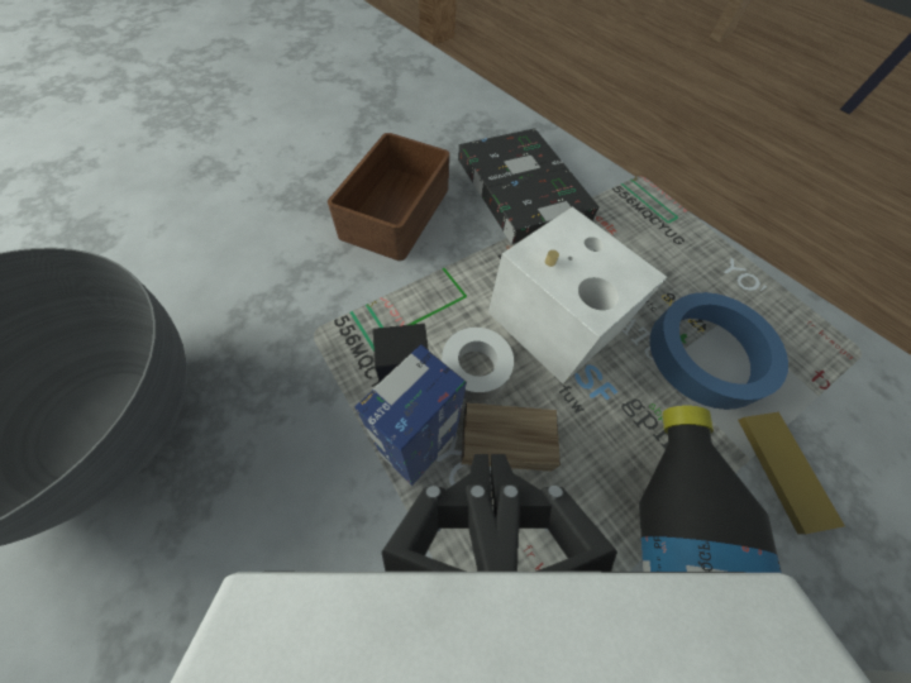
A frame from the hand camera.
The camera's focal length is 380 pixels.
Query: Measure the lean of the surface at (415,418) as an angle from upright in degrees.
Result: 90°
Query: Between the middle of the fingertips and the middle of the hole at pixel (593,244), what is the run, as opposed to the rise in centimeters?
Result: 19.8 centimeters
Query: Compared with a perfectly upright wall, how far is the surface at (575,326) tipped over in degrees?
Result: 1°
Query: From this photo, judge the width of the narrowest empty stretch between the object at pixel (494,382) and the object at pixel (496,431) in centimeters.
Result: 1.1 centimeters
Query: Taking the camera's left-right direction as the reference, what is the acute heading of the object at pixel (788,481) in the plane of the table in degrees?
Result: 81°
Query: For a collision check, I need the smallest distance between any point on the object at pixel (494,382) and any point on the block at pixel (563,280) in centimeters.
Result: 1.8 centimeters
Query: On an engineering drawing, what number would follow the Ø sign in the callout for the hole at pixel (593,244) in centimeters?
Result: 1.5 centimeters
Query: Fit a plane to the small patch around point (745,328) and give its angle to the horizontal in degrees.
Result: 89°
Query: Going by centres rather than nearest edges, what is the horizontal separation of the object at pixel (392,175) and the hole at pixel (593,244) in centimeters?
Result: 20.0 centimeters
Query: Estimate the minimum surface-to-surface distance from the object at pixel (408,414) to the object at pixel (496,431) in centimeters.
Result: 0.5 centimeters
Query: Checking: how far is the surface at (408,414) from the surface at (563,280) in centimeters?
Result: 15.4 centimeters
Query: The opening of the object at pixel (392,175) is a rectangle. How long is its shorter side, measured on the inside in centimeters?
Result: 6.9 centimeters
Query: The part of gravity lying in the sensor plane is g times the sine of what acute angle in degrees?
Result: 29°
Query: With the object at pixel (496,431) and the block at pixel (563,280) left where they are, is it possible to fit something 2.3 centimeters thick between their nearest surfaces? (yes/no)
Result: yes
